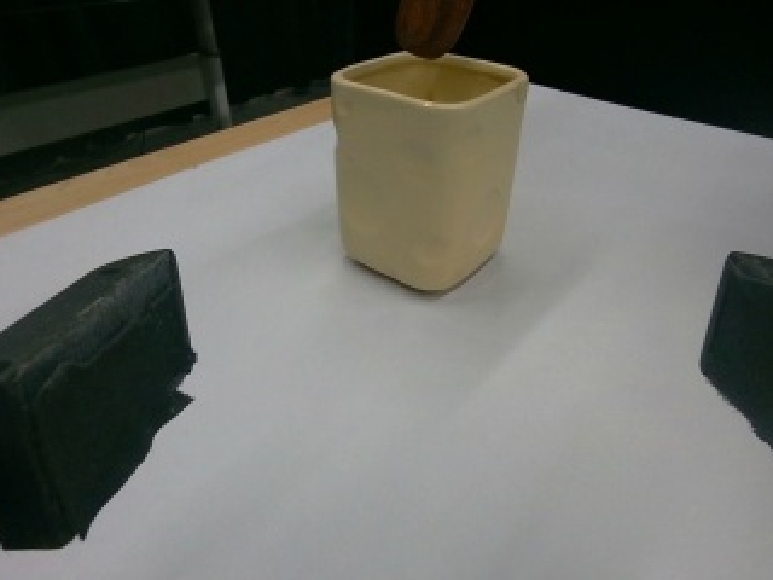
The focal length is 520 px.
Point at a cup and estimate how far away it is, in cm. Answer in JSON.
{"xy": [428, 170], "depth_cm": 24.5}
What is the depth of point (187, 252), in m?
0.33
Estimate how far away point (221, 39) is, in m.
1.93
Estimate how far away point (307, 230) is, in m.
0.35
